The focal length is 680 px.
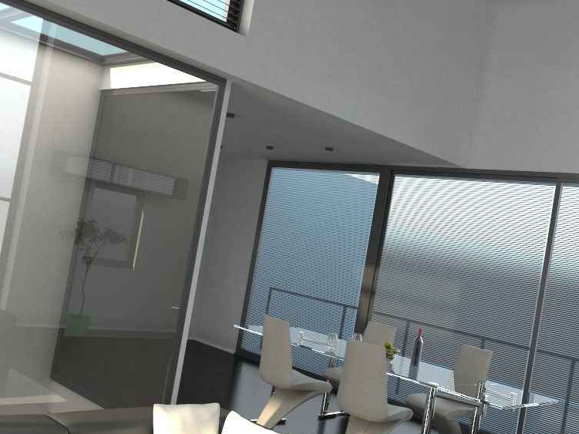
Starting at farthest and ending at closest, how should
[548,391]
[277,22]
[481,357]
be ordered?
[548,391] > [481,357] > [277,22]

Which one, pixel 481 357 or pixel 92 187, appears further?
pixel 481 357

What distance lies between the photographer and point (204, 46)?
469 centimetres

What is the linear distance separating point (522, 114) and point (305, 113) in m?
2.52

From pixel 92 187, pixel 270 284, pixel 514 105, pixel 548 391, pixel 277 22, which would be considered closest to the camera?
pixel 92 187

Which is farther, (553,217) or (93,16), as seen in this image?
(553,217)

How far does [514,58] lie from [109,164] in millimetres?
4644

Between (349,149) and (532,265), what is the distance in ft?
7.18

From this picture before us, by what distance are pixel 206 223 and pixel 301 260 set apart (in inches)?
151

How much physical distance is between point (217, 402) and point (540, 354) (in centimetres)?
308

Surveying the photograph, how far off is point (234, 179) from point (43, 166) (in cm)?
580

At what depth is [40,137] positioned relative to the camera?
4046 millimetres

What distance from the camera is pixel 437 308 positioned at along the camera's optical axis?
7.38m

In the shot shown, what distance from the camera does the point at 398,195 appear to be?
26.0ft

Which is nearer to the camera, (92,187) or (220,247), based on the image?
(92,187)

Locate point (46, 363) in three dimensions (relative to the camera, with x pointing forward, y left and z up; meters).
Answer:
(4.21, 1.52, -0.92)

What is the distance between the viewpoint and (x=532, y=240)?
6.80 m

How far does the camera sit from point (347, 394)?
5130mm

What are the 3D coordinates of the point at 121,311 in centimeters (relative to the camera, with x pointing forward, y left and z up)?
(457, 114, -64)

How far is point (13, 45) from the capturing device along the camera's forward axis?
3880mm

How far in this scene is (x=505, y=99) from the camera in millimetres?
7190

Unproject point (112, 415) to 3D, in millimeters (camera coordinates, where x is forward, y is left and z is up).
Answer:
(3027, 792, -892)

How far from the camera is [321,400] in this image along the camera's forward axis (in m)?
7.32
